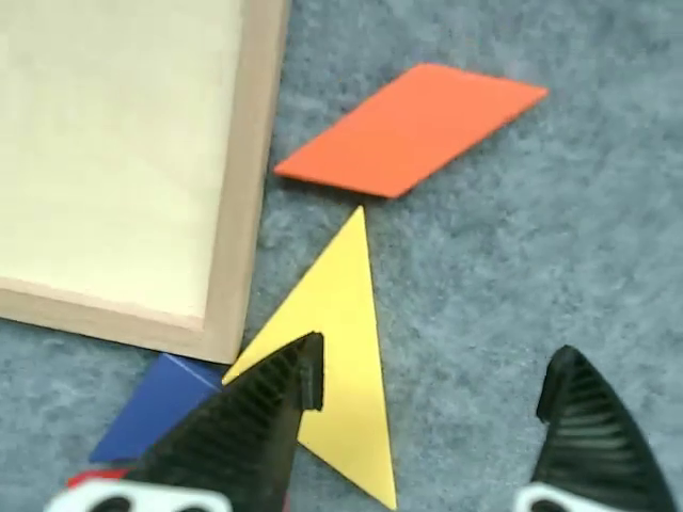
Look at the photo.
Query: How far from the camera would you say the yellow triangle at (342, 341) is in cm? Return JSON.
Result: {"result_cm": 14.4}
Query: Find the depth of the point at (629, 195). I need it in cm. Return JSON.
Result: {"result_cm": 13.8}
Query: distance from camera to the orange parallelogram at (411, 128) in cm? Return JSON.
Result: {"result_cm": 12.7}
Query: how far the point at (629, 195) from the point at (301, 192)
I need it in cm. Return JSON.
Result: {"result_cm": 9.4}
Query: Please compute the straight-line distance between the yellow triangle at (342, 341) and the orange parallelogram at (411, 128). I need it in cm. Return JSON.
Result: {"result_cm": 6.5}
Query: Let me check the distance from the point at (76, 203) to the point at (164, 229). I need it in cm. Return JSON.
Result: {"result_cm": 2.7}
